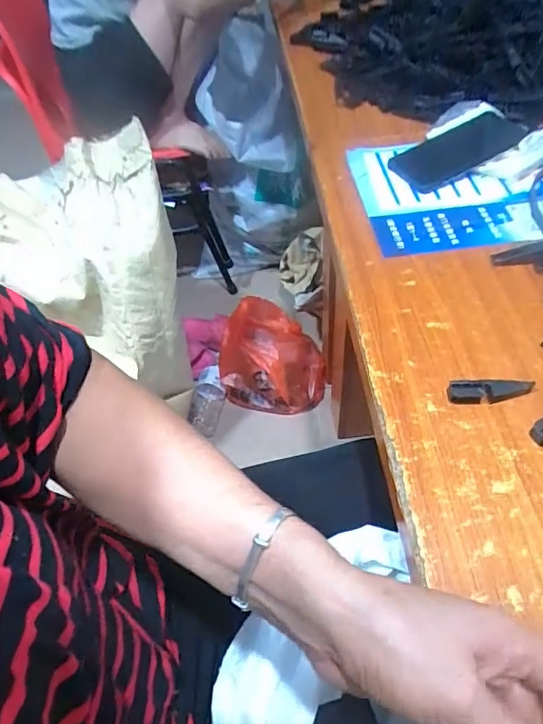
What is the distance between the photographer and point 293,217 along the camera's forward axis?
3.703ft

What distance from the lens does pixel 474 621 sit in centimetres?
22.8

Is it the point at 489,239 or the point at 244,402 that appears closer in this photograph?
the point at 489,239

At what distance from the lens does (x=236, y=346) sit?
3.604ft

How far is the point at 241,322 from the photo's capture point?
1.062 m

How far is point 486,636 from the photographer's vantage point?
22.5 cm

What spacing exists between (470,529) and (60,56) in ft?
3.734

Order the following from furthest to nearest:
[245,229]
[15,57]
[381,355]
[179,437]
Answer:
1. [245,229]
2. [15,57]
3. [381,355]
4. [179,437]

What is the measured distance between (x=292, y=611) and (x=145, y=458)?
0.113 meters

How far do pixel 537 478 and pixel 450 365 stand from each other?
0.368 feet

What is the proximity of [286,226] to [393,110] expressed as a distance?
0.506 meters

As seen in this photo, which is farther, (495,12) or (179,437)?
(495,12)

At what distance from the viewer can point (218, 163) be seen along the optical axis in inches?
41.32

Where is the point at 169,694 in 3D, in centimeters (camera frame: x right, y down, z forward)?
(-7.2, 23.7, 34.8)

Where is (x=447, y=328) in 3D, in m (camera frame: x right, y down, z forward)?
(0.162, -0.031, 0.451)

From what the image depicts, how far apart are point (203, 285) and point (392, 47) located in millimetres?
757

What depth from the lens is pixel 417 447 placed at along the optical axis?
14.82 inches

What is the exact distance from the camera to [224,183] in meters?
1.121

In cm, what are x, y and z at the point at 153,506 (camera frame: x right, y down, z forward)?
(-6.6, 8.1, 27.5)

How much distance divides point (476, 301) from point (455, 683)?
35.2 centimetres

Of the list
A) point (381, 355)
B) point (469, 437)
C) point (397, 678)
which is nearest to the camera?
point (397, 678)

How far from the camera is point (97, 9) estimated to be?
0.921 m

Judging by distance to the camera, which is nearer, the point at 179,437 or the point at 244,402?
the point at 179,437
